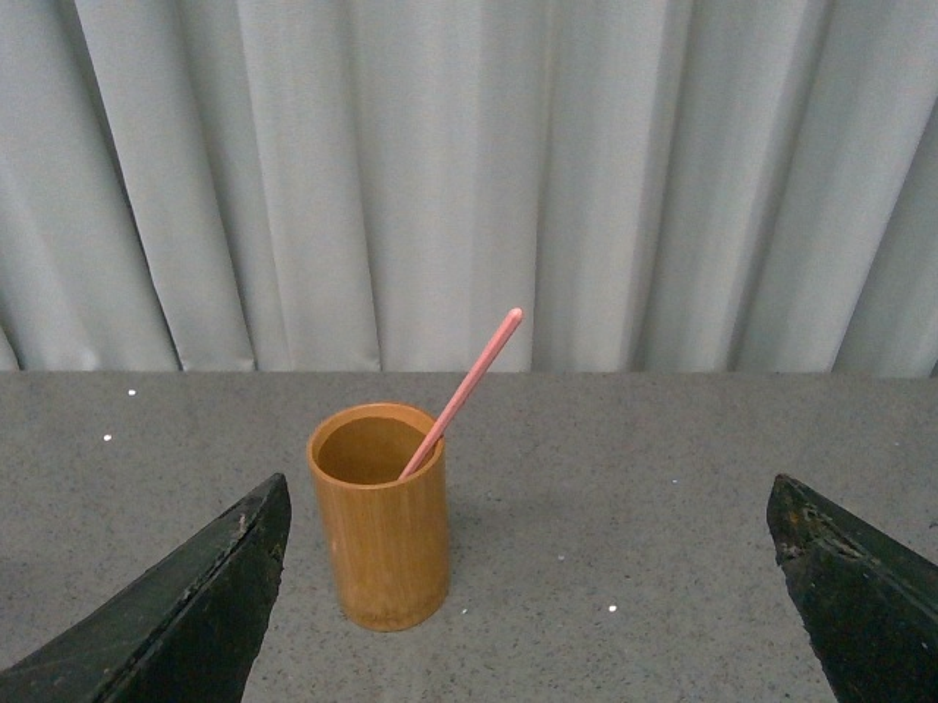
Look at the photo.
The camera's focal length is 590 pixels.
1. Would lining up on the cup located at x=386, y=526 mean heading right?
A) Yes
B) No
B
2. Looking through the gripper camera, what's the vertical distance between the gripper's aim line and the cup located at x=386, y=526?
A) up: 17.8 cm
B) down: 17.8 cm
B
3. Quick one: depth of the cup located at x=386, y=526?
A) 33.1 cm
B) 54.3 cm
A
